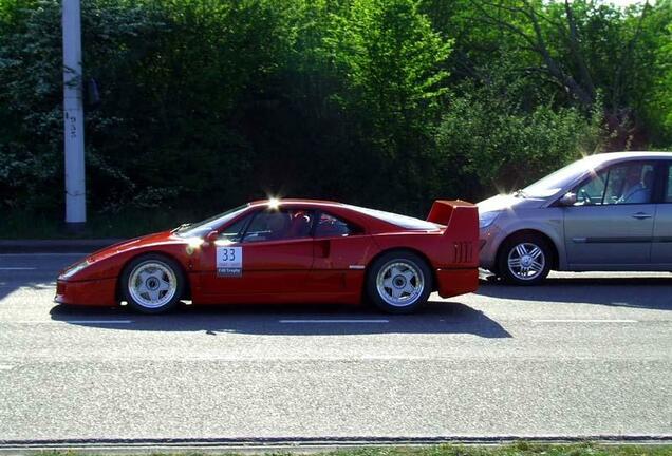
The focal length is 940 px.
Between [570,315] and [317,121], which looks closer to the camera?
[570,315]

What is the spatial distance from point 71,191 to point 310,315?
9351mm

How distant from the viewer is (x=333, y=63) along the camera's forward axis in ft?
70.0

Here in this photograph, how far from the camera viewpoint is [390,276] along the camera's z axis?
9.85 metres

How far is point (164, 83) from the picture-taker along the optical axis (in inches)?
795

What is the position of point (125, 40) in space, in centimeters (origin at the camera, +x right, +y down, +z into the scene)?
(-441, -393, 1973)

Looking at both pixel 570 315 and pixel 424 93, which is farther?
pixel 424 93

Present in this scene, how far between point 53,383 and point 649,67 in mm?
27411

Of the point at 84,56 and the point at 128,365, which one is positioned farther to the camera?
the point at 84,56

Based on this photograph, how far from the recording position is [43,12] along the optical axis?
62.7 feet

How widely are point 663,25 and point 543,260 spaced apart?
2321 cm

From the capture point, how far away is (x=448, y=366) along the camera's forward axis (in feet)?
24.4

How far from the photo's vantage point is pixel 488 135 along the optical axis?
66.3 feet

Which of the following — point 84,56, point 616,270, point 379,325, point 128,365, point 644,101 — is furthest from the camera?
point 644,101

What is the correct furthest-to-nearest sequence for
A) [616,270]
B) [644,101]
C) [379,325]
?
[644,101], [616,270], [379,325]

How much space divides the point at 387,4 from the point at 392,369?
1432 centimetres

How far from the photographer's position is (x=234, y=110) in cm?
2111

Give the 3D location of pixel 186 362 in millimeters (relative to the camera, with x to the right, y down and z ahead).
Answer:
(-1189, 1071, 7492)

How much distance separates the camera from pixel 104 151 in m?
19.7

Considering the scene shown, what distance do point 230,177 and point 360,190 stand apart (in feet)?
9.69

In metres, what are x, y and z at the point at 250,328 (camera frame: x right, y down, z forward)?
(-0.81, 0.97, 9.02)

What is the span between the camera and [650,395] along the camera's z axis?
663 centimetres

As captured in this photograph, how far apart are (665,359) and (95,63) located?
14580 millimetres
